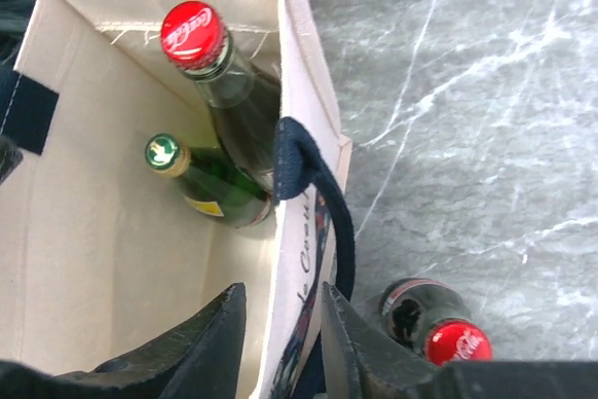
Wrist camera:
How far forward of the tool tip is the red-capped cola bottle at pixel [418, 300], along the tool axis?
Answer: The red-capped cola bottle at pixel [418, 300]: 4.8 cm.
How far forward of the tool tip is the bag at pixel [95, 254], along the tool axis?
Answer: The bag at pixel [95, 254]: 9.5 cm.
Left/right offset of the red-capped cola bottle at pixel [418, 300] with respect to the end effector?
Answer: Probably 7.9 cm to the right.
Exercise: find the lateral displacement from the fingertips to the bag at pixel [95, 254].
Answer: Something like 13.8 cm to the left.
